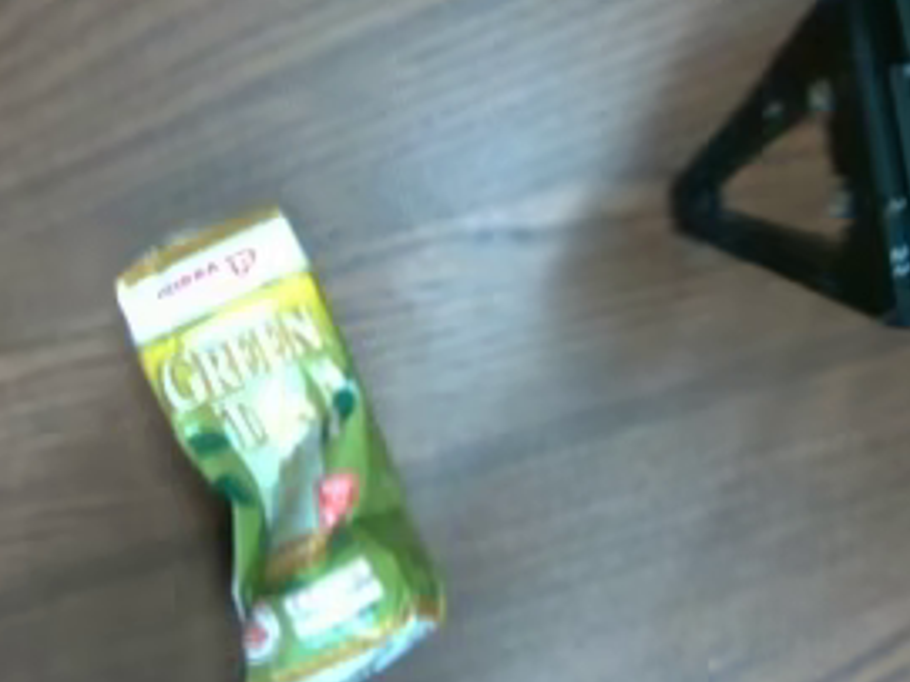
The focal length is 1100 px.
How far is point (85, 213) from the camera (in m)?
0.348
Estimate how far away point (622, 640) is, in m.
0.347
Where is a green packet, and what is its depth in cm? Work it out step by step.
Location: (250, 374)
Edge pixels: (211, 483), (378, 431)
Span in pixels = sqrt((378 - 211)^2 + (483 - 431)^2) = 175 px
Real span ≈ 4.7 cm
Depth = focal length * real span / span in pixels = 1100 * 4.7 / 175 = 29.5 cm
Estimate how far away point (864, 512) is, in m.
0.364
